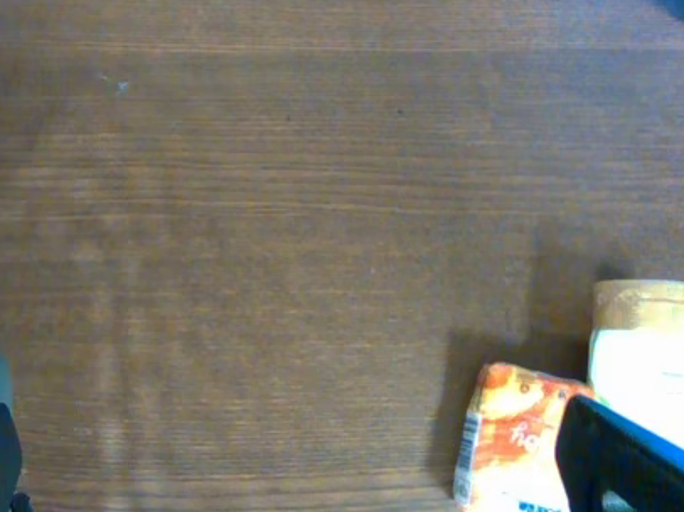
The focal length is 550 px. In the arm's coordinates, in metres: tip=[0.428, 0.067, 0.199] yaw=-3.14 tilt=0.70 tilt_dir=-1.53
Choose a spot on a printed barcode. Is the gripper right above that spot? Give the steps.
Printed barcode: at (470, 428)
Going straight down, the gripper lands at: (299, 394)
Error right in the picture ≈ 0.088 m
Error up in the picture ≈ -0.015 m
Picture right, in the arm's axes = (cos(yaw), sin(yaw)) = (cos(-3.14), sin(-3.14)) = (-1.000, -0.002)
Picture up, in the arm's axes = (-sin(yaw), cos(yaw)) = (0.002, -1.000)
Move = error right × picture right + error up × picture up = 0.088 × (-1.000, -0.002) + (-0.015) × (0.002, -1.000) = (-0.088, 0.015) m
Goal = tip + move = (0.428, 0.067) + (-0.088, 0.015) = (0.340, 0.082) m
Distance to move = √((-0.088)² + 0.015²) = 0.089 m
Lined up (within 0.02 m)? 0.089 ≥ 0.02, so no
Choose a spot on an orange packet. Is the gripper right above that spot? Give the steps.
Orange packet: at (509, 484)
Going straight down, the gripper lands at: (299, 394)
Error right in the picture ≈ 0.102 m
Error up in the picture ≈ -0.040 m
Picture right, in the arm's axes = (cos(yaw), sin(yaw)) = (cos(-3.14), sin(-3.14)) = (-1.000, -0.002)
Picture up, in the arm's axes = (-sin(yaw), cos(yaw)) = (0.002, -1.000)
Move = error right × picture right + error up × picture up = 0.102 × (-1.000, -0.002) + (-0.040) × (0.002, -1.000) = (-0.102, 0.040) m
Goal = tip + move = (0.428, 0.067) + (-0.102, 0.040) = (0.326, 0.107) m
Distance to move = √((-0.102)² + 0.040²) = 0.110 m
Lined up (within 0.02 m)? 0.110 ≥ 0.02, so no
